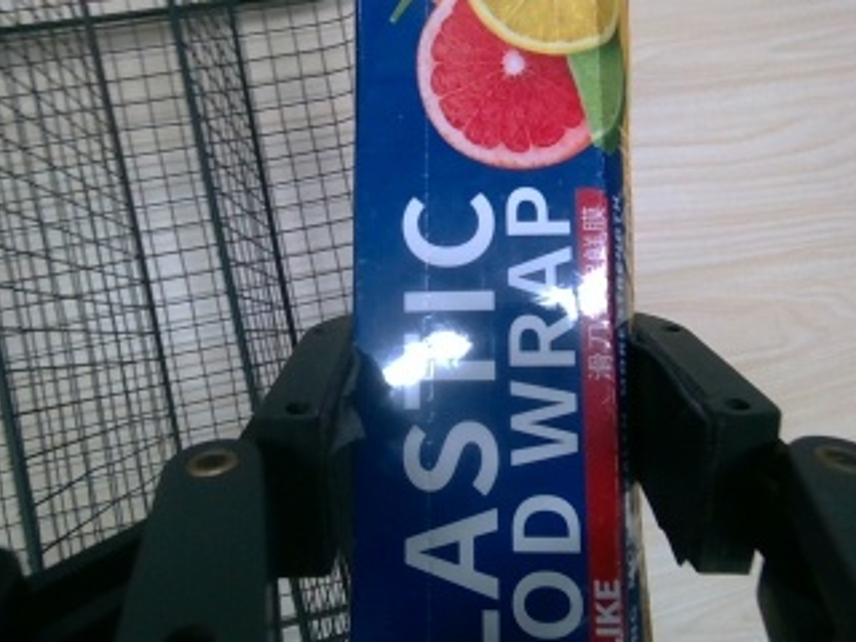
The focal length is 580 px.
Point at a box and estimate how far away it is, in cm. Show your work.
Location: (493, 274)
Edge pixels: (357, 321), (621, 321)
Apparent size = 621 − 357 = 264 px
Real size ≈ 3.6 cm
Distance from the camera = focal length × real size ÷ apparent size = 580 × 3.6 ÷ 264 = 7.9 cm
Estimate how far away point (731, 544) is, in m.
0.072
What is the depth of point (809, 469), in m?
0.062
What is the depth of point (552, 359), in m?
0.077
